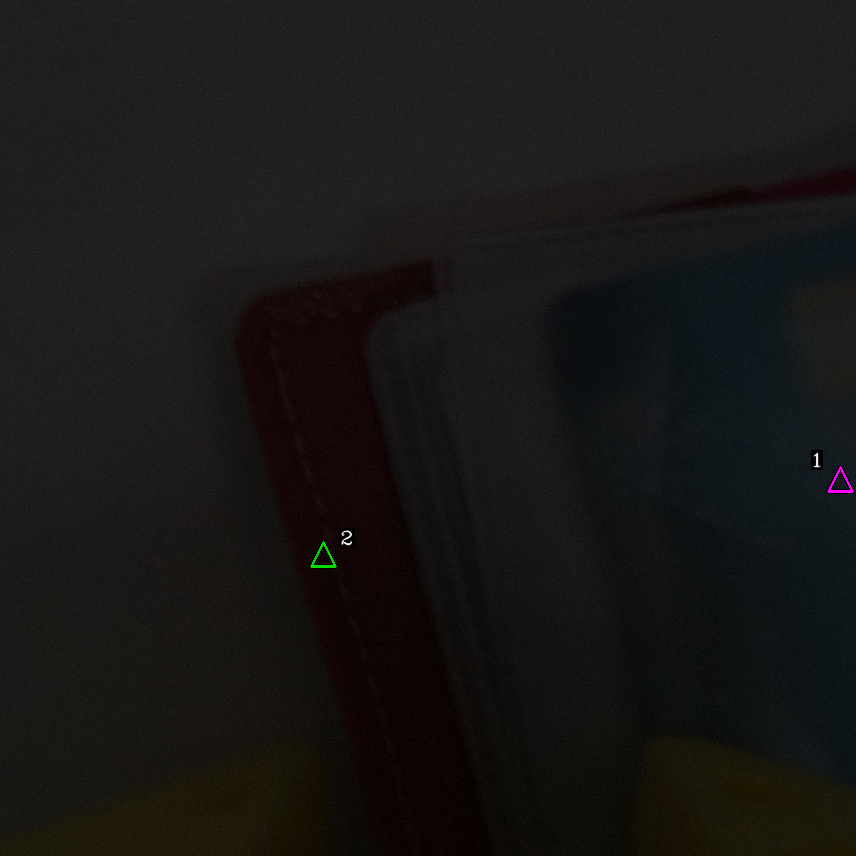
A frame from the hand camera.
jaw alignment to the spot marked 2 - left: 1 in, up: 1 in
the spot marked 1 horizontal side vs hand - right
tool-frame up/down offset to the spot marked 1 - up: 1 in
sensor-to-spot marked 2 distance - 4 in
